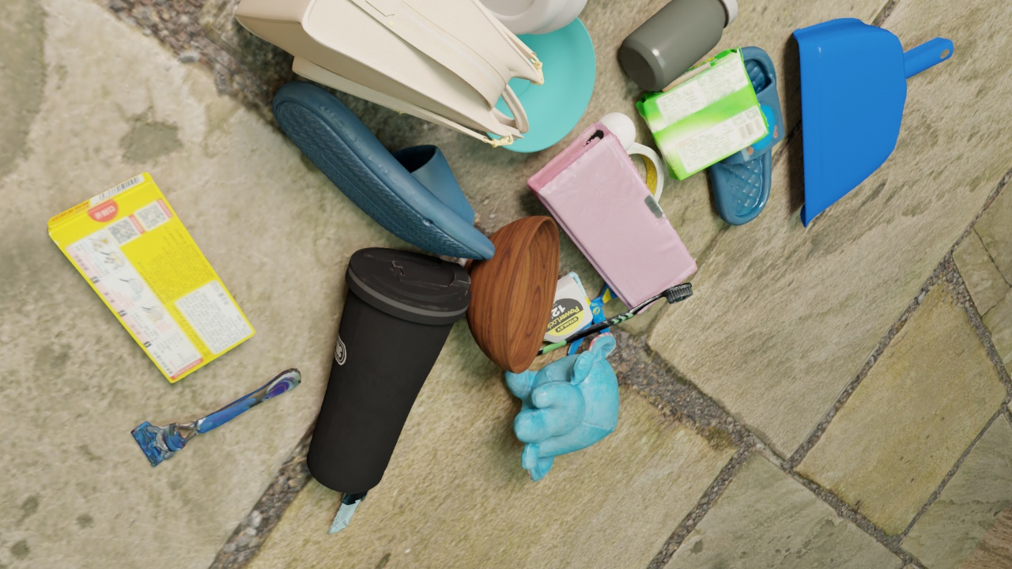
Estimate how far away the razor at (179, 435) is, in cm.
62.0
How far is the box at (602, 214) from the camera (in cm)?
73.0
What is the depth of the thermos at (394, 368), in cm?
64.1
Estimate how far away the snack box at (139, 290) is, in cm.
54.4
